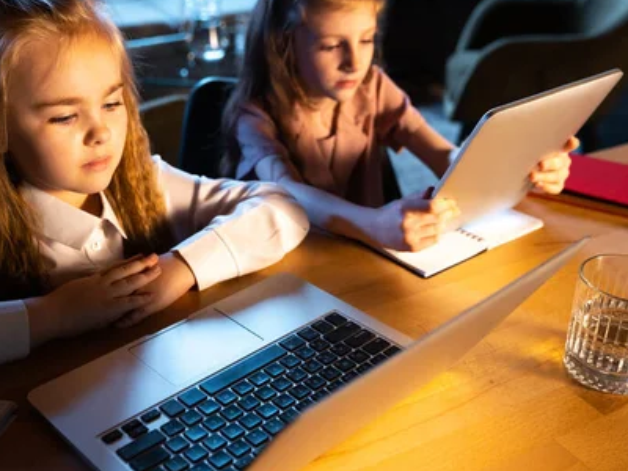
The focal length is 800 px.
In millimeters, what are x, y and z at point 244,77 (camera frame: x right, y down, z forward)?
(-129, -292, 1474)

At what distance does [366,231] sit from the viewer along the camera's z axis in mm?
1134

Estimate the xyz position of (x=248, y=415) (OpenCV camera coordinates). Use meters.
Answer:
(-0.06, 0.18, 0.79)

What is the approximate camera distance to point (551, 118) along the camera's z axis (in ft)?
3.54

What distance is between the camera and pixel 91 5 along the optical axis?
102 cm

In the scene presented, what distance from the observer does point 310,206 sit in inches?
48.2

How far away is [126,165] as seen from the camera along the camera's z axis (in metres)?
1.14

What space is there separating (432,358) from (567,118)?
1.79 ft

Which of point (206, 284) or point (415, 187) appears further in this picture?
point (415, 187)

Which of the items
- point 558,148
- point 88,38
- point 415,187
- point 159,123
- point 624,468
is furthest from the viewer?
point 415,187

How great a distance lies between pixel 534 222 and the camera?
1227 mm

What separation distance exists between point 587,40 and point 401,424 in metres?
2.17

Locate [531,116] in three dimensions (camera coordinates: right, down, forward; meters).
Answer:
(0.27, -0.15, 1.02)

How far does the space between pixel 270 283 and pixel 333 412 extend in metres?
0.44

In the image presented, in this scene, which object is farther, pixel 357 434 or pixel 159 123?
pixel 159 123

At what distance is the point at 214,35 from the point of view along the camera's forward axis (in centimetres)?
274

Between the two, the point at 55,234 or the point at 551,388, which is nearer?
the point at 551,388

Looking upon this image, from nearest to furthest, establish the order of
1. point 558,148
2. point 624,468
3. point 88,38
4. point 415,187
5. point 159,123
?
point 624,468, point 88,38, point 558,148, point 159,123, point 415,187

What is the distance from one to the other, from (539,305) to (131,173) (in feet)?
1.92

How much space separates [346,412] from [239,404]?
187 millimetres

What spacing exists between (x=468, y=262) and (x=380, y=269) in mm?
124

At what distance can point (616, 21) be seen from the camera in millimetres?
2695

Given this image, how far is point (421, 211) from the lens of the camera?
1088 mm
